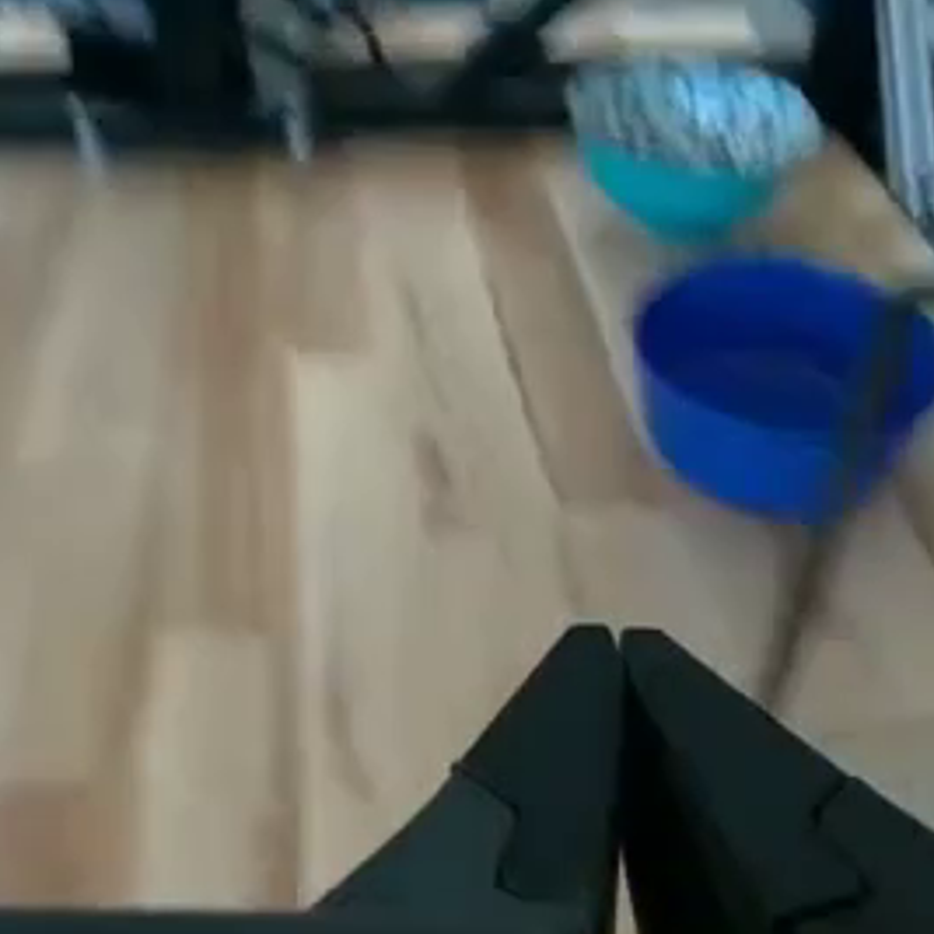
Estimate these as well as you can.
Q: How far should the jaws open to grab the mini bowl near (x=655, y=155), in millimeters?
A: 107 mm.
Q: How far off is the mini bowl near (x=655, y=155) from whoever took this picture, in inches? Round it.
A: 20 in.
